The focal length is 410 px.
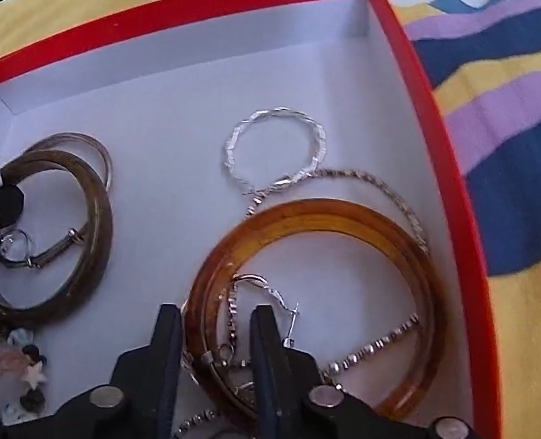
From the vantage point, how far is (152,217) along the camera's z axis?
150 millimetres

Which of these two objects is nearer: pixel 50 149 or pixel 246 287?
pixel 246 287

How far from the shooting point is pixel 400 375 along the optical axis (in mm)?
111

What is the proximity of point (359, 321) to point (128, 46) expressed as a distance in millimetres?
150

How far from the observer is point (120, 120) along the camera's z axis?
173 mm

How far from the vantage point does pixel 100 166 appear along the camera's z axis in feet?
0.539

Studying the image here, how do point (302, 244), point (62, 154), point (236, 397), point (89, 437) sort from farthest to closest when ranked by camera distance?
1. point (62, 154)
2. point (302, 244)
3. point (236, 397)
4. point (89, 437)

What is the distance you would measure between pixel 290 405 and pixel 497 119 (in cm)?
12.8

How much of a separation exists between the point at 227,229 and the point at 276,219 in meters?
0.018

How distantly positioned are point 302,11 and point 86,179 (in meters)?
0.114

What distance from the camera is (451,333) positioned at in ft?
0.357

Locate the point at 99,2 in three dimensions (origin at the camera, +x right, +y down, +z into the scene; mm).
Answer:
(-105, -140, 222)

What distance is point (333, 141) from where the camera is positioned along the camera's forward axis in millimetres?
151

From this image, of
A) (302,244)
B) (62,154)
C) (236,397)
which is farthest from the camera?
(62,154)

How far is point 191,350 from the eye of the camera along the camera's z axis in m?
0.121

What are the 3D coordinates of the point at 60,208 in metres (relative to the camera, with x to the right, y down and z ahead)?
(-0.087, -0.004, 0.158)

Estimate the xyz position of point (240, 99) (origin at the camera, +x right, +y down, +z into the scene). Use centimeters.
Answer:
(-1.2, -5.0, 16.7)

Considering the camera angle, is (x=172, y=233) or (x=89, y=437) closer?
(x=89, y=437)

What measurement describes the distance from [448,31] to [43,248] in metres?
0.203

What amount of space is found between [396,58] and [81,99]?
146mm

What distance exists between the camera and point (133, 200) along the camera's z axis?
15.4 centimetres

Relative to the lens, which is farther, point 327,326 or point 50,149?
point 50,149

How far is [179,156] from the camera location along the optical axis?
15.9 cm
